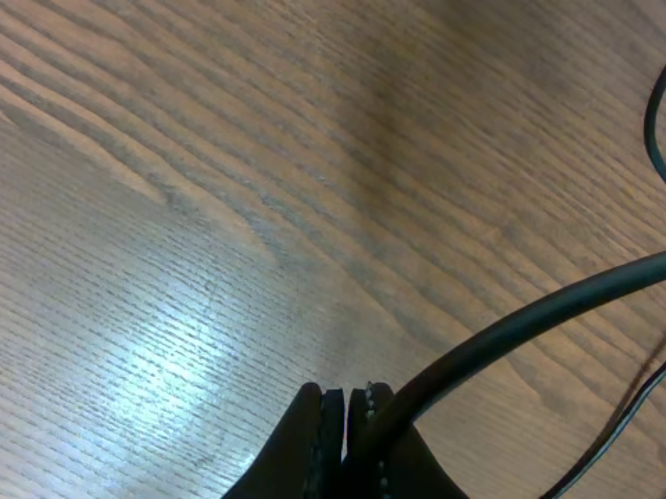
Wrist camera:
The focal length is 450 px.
the point at (448, 275) / the point at (418, 83) distance (inches): 4
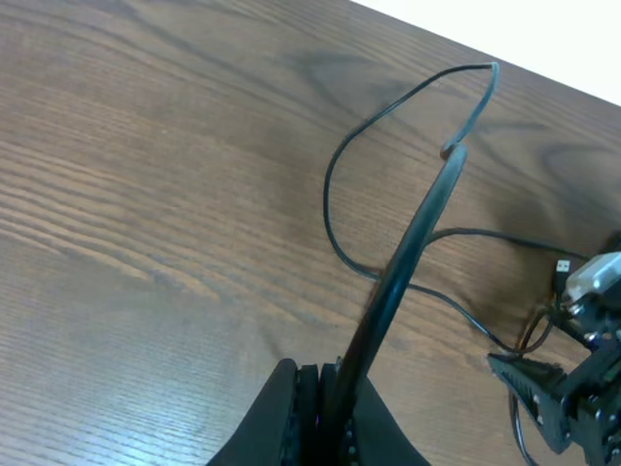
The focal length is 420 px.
the point at (145, 198) / the point at (179, 444) distance (inches): 8
